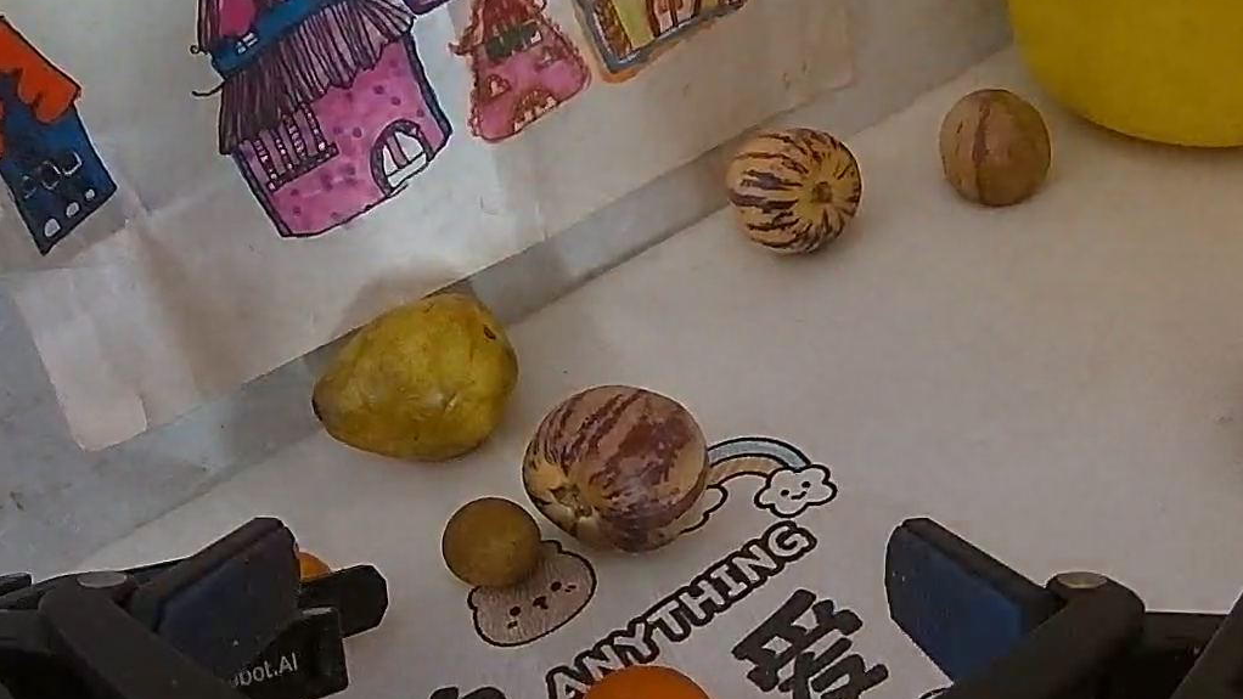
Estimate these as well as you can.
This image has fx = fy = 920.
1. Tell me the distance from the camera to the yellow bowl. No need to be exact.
Maybe 12 in.
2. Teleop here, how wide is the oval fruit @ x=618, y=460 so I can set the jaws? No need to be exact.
Around 2 in across.
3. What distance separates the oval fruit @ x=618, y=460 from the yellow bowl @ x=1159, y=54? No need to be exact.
It's about 10 in.
